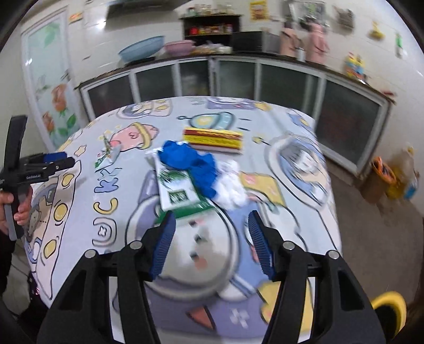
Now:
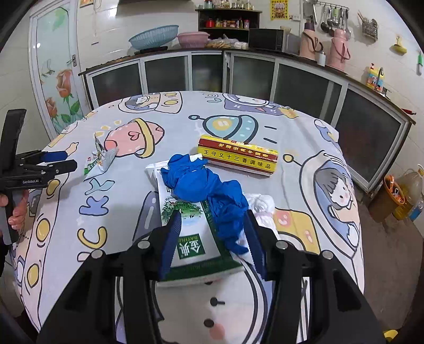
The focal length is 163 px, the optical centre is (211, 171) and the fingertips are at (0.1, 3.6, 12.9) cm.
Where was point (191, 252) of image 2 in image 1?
[178, 200]
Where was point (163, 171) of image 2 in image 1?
[158, 152]
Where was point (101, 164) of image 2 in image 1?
[110, 157]
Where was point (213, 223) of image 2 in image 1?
[194, 182]
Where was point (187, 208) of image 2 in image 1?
[176, 175]
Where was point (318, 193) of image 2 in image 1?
[282, 162]
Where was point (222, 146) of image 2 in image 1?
[200, 133]
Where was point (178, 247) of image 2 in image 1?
[170, 197]
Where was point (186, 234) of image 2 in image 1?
[175, 190]
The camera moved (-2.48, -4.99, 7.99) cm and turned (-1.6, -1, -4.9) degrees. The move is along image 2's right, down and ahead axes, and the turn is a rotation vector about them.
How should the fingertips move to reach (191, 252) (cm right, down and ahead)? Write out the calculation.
Match in image 1: (178, 200)
Lens distortion: too large to triangulate
Depth ~ 14.5 cm
Right of the camera ~ -2.0 cm
Down from the camera ~ 7.9 cm
From the fingertips = (right, down, depth) - fingertips = (-2.0, 7.9, 14.5) - (0.1, 3.6, 12.9) = (-2.1, 4.3, 1.6) cm
Between the fingers? no
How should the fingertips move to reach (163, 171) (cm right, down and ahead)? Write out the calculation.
Match in image 1: (158, 152)
Lens distortion: small
With the camera's turn undone = (158, 152) rotated by (1.6, 1, 4.9) degrees = (163, 143)
Shift in y = 143 - 171 = -28 px
Pixels from centre = 143 - 171 = -28 px
Depth = (focal length * move down - pixels from centre * move ahead) / shift = (163 * (-4.99) - (-28) * 7.99) / (-28) = (-813.37 - (-223.72)) / (-28) = -589.65 / (-28) = 21.1 cm
Right of the camera ~ -6.5 cm
Down from the camera ~ 0.0 cm
From the fingertips = (right, down, depth) - fingertips = (-6.5, 0.0, 21.1) - (0.1, 3.6, 12.9) = (-6.6, -3.6, 8.2) cm
Between the fingers? no
